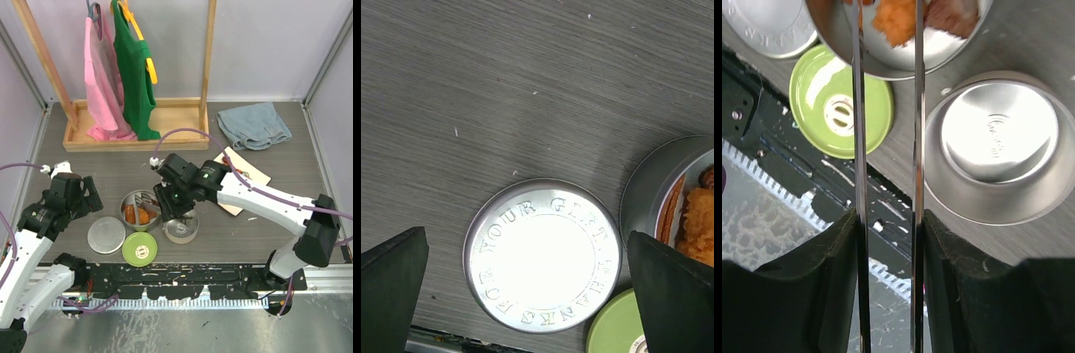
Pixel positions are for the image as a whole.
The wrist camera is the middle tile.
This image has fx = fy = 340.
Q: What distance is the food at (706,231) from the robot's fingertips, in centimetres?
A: 19.0
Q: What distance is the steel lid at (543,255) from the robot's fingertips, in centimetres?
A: 13.2
